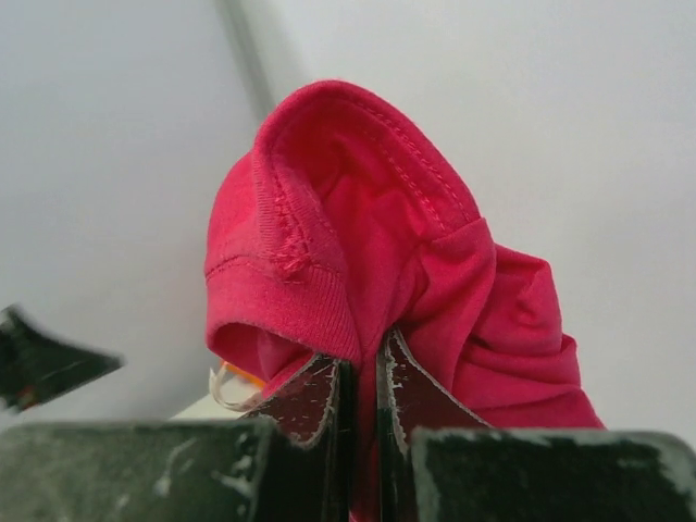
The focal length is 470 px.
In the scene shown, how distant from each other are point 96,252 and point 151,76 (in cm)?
29.8

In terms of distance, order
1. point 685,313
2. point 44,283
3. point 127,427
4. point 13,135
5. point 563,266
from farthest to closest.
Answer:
point 44,283
point 13,135
point 563,266
point 685,313
point 127,427

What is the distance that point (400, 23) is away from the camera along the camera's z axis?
52.2 cm

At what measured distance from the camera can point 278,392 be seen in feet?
0.29

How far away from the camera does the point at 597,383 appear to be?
0.54 metres

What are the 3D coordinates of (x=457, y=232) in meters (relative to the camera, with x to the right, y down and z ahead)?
(0.031, -0.008, 0.131)

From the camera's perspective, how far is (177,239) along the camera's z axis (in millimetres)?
867

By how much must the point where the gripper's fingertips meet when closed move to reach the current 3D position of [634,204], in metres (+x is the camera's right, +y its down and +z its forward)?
(0.246, -0.071, 0.246)

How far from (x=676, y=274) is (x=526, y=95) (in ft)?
0.70

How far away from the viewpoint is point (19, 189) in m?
0.71

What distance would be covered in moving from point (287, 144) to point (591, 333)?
50.1cm

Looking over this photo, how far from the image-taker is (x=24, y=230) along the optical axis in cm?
73.2

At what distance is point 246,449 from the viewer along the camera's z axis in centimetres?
3.4

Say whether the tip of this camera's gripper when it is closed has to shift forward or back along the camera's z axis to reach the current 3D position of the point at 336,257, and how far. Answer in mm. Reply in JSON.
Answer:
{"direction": "back", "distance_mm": 32}

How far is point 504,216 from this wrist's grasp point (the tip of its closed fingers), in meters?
0.43

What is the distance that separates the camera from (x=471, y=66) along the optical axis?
469 millimetres

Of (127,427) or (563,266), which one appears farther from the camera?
(563,266)

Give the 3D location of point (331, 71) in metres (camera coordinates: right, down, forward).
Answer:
(-0.023, -0.273, 0.681)

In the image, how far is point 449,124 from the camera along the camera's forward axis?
1.752 feet

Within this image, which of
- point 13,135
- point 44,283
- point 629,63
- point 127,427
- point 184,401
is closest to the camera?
point 127,427

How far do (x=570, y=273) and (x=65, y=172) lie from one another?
0.72 m

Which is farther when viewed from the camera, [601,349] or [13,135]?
[13,135]

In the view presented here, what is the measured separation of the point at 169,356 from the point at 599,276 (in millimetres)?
779

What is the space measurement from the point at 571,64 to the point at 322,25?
377mm

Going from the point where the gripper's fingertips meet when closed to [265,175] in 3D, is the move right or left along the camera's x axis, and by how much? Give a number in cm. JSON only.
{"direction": "left", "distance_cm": 2.7}

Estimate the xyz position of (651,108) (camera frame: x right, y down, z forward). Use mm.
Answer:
(235, -118, 345)

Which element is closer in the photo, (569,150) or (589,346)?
(569,150)
